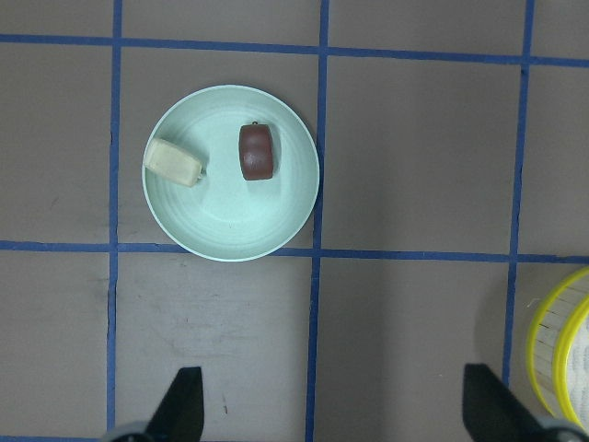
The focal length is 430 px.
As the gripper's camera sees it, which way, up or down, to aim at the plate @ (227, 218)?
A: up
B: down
A
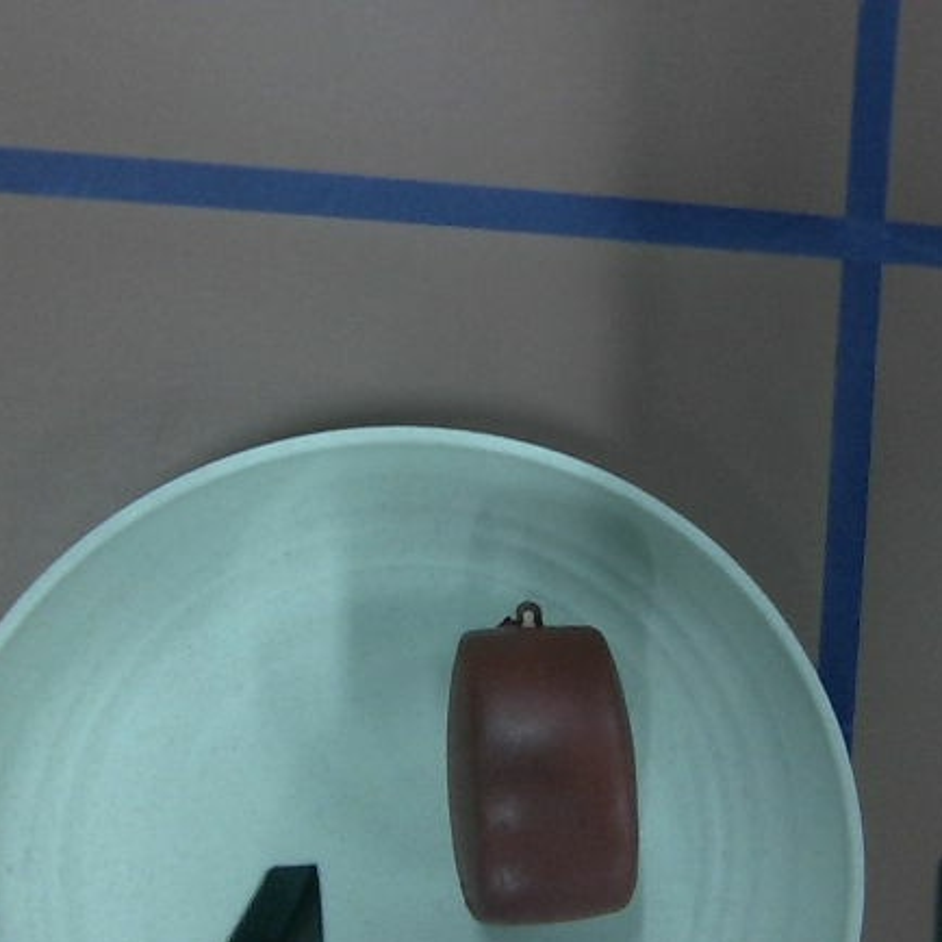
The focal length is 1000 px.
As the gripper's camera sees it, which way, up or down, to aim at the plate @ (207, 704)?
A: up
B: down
A
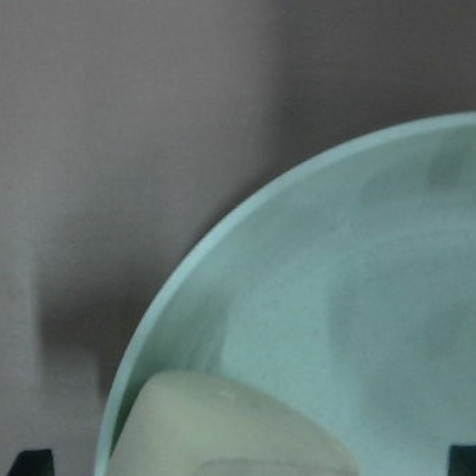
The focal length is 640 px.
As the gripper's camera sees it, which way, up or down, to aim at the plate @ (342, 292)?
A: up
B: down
A
